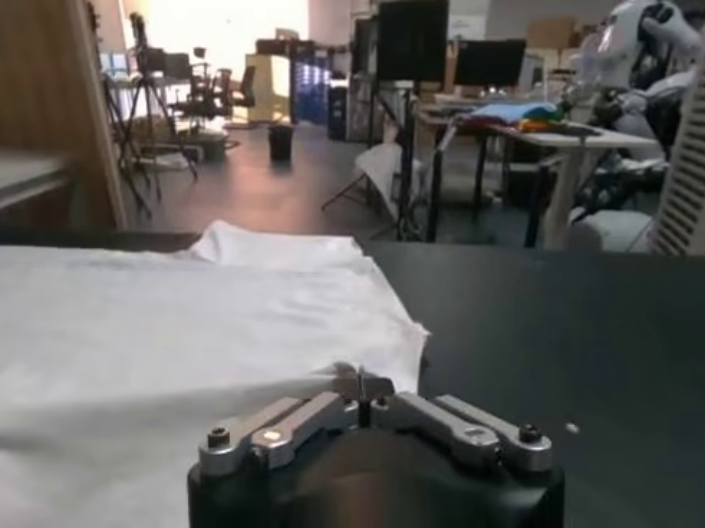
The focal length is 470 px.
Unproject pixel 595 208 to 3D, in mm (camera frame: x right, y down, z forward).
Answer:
(950, -216, 1880)

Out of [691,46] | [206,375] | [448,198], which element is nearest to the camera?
[206,375]

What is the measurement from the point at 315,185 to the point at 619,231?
253.8 cm

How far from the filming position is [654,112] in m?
2.318

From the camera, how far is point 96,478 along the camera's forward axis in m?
0.248

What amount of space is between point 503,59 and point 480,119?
2258 mm

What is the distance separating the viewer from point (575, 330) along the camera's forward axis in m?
0.409

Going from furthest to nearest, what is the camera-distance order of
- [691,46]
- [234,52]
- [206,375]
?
[234,52] → [691,46] → [206,375]

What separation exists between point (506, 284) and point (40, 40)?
54.42 inches

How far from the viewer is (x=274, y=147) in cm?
529.5

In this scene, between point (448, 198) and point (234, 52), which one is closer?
point (448, 198)

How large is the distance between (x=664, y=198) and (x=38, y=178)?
154.0 cm

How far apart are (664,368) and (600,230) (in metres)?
2.337

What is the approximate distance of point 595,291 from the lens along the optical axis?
1.573 ft

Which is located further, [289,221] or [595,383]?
[289,221]

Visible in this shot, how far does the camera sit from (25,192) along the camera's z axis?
0.966 meters

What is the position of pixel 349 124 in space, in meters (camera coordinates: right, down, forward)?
(-0.045, -1.888, 6.404)

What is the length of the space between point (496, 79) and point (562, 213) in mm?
2547

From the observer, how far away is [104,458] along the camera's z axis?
0.260 meters

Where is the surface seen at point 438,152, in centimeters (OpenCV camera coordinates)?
(38.3, -49.7, 213.4)

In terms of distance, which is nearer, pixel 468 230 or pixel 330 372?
pixel 330 372

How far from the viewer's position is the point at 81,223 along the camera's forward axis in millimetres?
1211

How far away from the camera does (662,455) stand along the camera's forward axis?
28.2 cm
